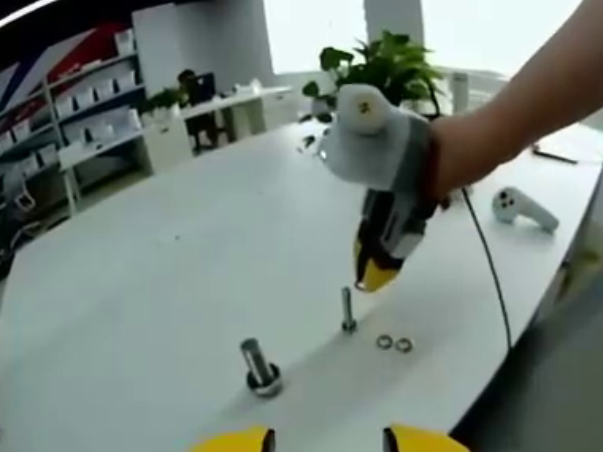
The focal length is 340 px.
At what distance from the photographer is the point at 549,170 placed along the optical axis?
744mm

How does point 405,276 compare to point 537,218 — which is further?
point 537,218

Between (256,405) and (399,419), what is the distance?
0.144 meters

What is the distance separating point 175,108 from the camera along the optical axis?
3176 mm

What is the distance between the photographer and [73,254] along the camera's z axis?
28.15 inches

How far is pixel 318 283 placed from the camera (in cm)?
46.3

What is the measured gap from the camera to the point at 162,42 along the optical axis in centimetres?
459.2

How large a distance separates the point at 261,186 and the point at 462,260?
0.527m

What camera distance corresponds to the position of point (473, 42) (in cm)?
208.4

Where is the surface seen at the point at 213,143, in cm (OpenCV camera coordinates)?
(-112.5, -108.0, 414.4)

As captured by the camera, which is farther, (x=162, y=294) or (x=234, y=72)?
(x=234, y=72)

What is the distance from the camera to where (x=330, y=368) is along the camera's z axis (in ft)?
1.090

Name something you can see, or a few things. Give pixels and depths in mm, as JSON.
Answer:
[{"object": "larger bolt", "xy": [259, 367], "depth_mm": 299}, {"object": "small threaded stud", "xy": [348, 310], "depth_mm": 371}, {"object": "white table", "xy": [159, 291], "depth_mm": 509}, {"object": "white controller", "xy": [524, 208], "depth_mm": 507}, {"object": "plant", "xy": [384, 61], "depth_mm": 923}]

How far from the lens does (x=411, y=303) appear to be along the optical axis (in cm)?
39.9

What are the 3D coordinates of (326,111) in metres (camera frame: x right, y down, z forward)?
(0.070, -0.347, 0.977)

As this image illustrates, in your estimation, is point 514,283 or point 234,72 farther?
point 234,72

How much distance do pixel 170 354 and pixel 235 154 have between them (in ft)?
2.885

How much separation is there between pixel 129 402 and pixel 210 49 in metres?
5.844
